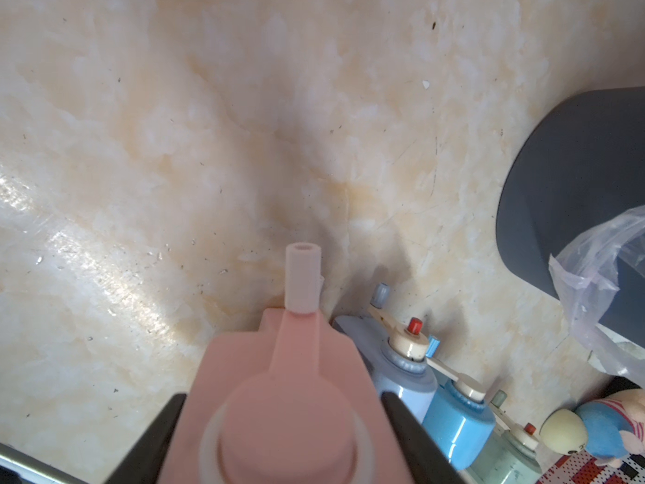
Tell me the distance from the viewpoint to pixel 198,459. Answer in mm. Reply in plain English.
Relative to the camera, pixel 198,459 sits at a depth of 66 millimeters.
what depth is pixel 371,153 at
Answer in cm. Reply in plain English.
From the viewpoint of this photo, pixel 371,153 is 24.7 centimeters away.
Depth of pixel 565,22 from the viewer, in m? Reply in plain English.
From the viewpoint of this photo, pixel 565,22 is 0.289 meters away.
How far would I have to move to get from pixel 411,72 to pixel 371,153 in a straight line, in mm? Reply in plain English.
A straight line from pixel 411,72 to pixel 371,153 would be 60 millimeters long.
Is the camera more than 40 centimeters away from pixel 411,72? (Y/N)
N.
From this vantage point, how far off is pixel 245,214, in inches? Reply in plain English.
The z-distance from the camera to pixel 245,214 is 8.5 inches.
